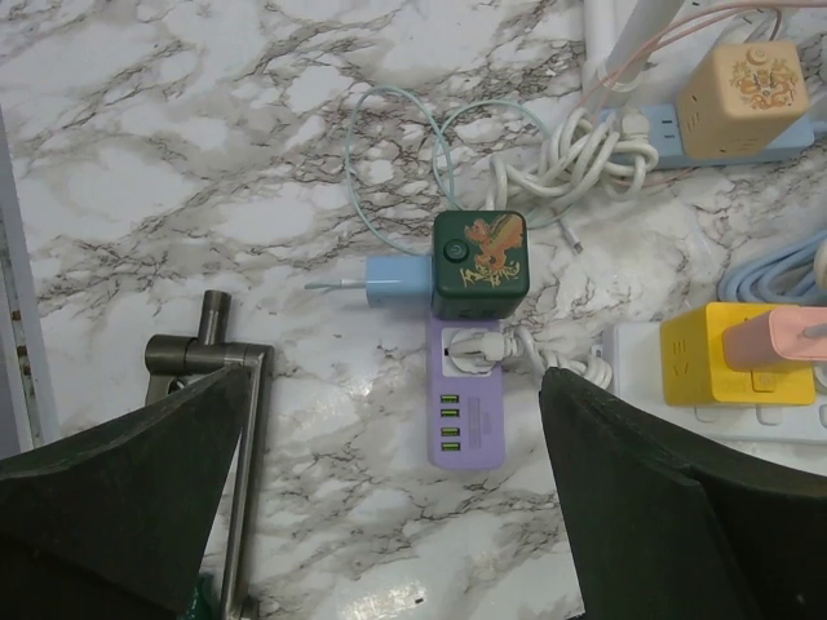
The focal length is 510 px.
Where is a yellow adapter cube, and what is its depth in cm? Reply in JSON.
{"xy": [699, 380], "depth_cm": 29.9}
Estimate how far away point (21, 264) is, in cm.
41.2
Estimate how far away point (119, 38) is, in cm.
44.9
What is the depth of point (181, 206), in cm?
41.3
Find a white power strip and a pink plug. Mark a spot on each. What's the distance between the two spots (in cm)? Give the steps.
White power strip: at (629, 342), depth: about 35.0 cm
Pink plug: at (791, 332), depth: about 24.9 cm
Gap across the image: about 4.0 cm
Depth gap = 35.0 - 24.9 = 10.1 cm
Straight-line distance = sqrt(gap across the image^2 + depth gap^2) = sqrt(4.0^2 + 10.1^2) = 10.9 cm
